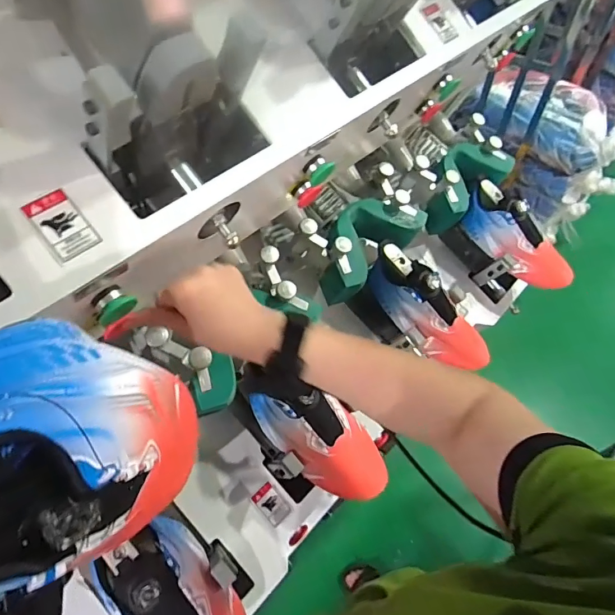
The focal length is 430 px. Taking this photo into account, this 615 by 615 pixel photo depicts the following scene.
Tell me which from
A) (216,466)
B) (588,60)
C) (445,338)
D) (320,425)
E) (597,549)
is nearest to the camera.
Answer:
(597,549)

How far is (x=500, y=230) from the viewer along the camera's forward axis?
0.827m

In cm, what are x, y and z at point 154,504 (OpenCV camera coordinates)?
(-11.3, 14.5, 32.1)

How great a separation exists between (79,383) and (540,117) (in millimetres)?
1550

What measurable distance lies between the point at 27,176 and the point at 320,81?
0.320 m

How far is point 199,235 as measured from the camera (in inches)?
18.16

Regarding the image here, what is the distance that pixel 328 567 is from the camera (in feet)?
4.230

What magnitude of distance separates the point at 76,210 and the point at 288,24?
326mm

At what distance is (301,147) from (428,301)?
0.362 metres

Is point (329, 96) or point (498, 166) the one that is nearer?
point (329, 96)

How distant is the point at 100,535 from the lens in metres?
0.268

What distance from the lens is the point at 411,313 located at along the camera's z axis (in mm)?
726

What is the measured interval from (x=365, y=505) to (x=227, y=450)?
817mm

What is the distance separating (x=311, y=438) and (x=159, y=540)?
0.710 feet

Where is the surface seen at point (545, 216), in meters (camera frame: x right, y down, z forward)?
(0.889, -0.341, 1.640)

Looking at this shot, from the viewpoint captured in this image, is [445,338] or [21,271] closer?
[21,271]

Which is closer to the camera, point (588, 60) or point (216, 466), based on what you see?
point (216, 466)

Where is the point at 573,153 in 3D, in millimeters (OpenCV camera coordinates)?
(836, -485, 1376)

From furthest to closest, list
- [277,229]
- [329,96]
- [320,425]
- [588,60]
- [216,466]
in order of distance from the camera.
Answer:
[588,60]
[277,229]
[216,466]
[320,425]
[329,96]

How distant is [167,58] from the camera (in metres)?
0.324

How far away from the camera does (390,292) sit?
0.735 meters

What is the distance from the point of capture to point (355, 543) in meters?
1.301

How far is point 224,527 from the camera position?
625 mm
